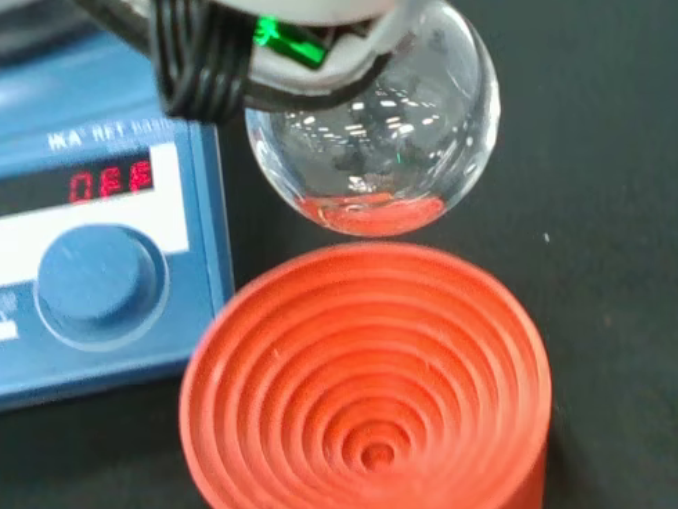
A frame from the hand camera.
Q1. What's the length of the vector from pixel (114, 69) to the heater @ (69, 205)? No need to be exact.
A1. approximately 0.06 m

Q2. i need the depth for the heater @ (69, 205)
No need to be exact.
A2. approximately 0.29 m

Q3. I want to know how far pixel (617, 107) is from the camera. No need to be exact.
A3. approximately 0.35 m

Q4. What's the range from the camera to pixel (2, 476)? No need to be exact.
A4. approximately 0.28 m

